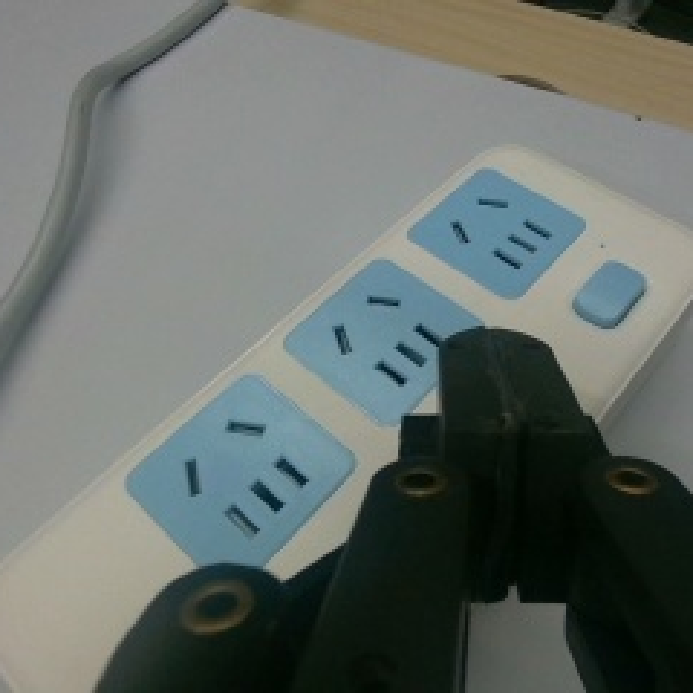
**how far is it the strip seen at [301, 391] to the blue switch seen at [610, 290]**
7.4 cm

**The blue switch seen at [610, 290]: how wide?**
1.2 cm

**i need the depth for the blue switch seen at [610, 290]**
14.6 cm

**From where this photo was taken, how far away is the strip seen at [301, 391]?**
13.4 cm

